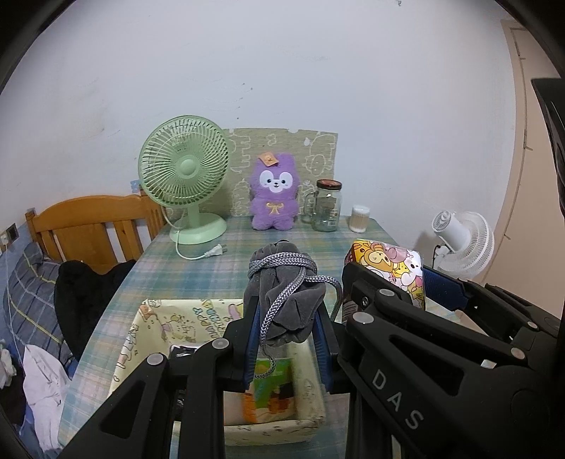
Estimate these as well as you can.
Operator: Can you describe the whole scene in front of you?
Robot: You are facing a table against a pale wall, with a wooden bench on the left and a door on the right. On the table are a cream patterned box with items inside, a green fan, a purple cartoon figure and a glass jar. A grey fabric item with a patterned cord hangs in front of you, above the box.
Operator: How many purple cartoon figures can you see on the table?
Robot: Just one
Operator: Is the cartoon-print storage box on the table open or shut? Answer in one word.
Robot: Open
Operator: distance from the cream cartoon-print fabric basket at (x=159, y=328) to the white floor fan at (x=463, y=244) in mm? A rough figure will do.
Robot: About 914 millimeters, straight-line.
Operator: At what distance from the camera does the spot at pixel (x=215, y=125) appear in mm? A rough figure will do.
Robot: It's roughly 405 millimeters from the lens.
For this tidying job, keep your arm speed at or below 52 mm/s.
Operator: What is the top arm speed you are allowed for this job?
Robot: 52 mm/s
